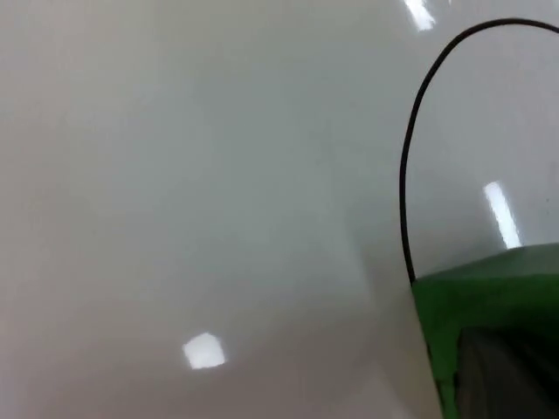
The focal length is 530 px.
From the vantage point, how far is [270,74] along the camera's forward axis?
5.83 inches

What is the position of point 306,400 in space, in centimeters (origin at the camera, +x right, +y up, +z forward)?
(0.6, -4.6, 13.6)

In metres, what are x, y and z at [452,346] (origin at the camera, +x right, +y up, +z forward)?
(0.044, -0.034, 0.142)

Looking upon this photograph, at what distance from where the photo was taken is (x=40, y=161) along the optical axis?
11.8 centimetres

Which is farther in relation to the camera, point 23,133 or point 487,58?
point 487,58

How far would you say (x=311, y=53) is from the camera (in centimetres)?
15.5

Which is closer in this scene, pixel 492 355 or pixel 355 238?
pixel 492 355

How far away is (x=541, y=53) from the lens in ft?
0.665

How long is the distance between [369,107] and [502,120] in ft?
0.183

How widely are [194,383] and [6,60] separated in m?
0.083

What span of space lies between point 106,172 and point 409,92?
3.81 inches

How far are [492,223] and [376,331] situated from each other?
5.8 centimetres

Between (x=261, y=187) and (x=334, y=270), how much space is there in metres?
0.030

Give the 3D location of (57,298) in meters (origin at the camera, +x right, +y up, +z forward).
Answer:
(-0.048, -0.017, 0.115)

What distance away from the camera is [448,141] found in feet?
0.567

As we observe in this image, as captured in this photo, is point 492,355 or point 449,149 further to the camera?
point 449,149

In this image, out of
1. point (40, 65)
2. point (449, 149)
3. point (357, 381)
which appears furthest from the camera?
point (449, 149)

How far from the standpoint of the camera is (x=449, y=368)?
14.5 centimetres

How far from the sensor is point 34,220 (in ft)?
0.379

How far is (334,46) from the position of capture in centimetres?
15.9

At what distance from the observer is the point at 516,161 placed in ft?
0.608

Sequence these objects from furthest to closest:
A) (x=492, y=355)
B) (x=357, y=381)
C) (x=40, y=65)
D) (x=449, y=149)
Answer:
(x=449, y=149), (x=357, y=381), (x=40, y=65), (x=492, y=355)

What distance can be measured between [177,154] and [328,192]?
0.142 ft
